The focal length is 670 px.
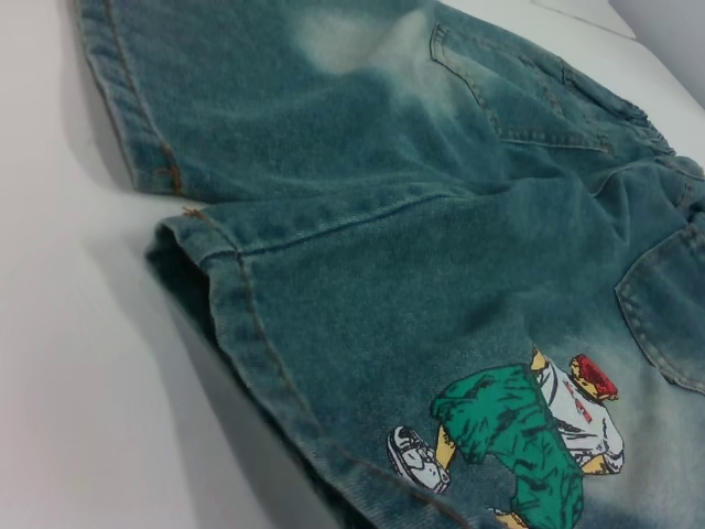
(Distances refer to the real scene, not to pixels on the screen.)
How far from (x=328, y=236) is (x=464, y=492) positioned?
4.01 inches

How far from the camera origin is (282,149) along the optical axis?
11.13 inches

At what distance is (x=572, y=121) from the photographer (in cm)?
50.4

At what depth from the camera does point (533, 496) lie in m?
0.23

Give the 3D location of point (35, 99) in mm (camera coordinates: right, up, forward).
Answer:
(-105, 57, 230)

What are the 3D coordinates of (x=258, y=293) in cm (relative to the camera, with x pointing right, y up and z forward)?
(-2.9, -0.9, 22.3)

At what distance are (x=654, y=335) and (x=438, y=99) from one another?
18.1 cm

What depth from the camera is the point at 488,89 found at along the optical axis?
1.417 feet

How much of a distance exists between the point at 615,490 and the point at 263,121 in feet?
0.66

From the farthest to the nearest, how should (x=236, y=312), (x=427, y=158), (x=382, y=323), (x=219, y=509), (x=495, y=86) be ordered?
(x=495, y=86), (x=427, y=158), (x=382, y=323), (x=236, y=312), (x=219, y=509)

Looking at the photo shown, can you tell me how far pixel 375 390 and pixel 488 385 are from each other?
4.9 centimetres

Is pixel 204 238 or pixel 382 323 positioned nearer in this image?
pixel 204 238

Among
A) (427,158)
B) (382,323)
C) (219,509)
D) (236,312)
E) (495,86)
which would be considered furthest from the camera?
(495,86)

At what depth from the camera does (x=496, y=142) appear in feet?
1.35

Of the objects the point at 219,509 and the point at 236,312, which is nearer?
the point at 219,509

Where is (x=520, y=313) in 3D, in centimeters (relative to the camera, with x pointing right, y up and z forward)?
(7.6, -2.0, 29.1)

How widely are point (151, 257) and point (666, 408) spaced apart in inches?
9.98

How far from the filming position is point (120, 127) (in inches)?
9.09

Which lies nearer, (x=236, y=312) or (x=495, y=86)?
(x=236, y=312)

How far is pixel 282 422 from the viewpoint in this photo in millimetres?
200

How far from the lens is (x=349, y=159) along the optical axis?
31.2 cm

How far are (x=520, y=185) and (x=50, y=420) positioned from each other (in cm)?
22.8

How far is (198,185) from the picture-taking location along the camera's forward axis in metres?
0.24
